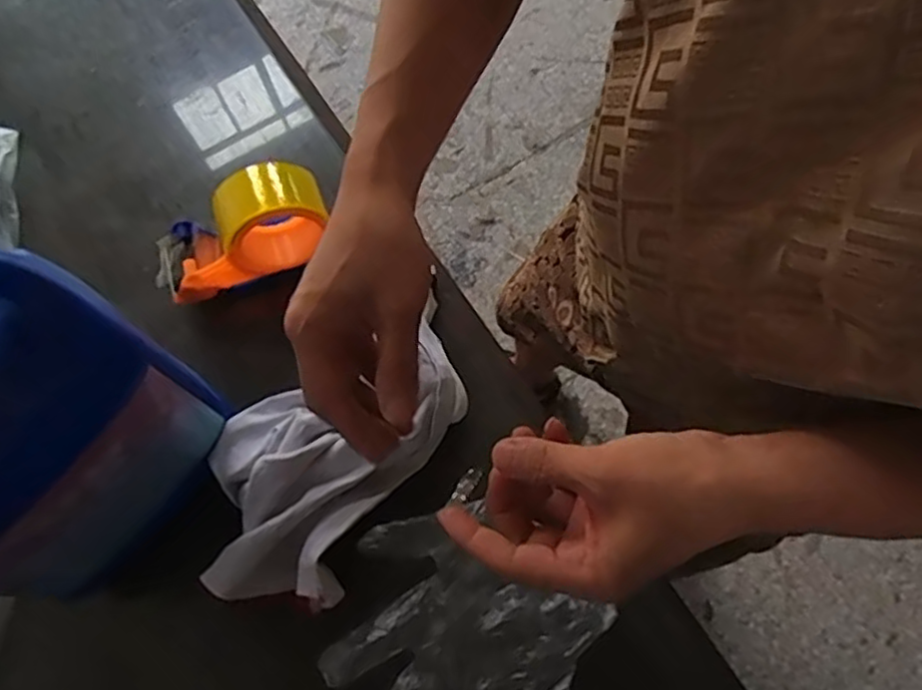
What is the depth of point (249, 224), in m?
0.556
